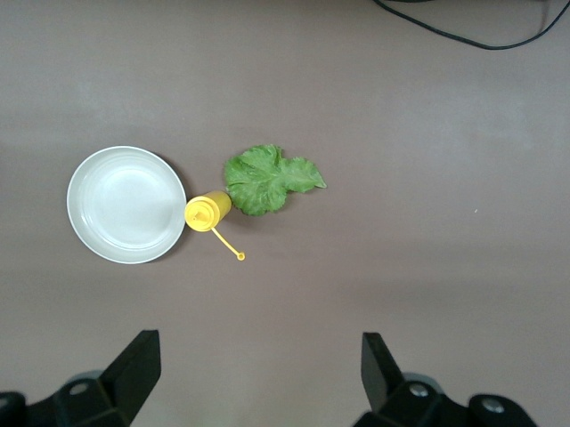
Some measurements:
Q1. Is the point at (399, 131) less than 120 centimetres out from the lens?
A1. Yes.

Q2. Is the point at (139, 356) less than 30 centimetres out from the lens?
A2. Yes.

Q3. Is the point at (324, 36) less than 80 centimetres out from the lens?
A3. Yes.

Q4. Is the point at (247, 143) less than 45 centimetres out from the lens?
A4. No.

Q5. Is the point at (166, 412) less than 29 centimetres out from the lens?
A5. No.

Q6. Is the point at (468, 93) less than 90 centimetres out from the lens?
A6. Yes.

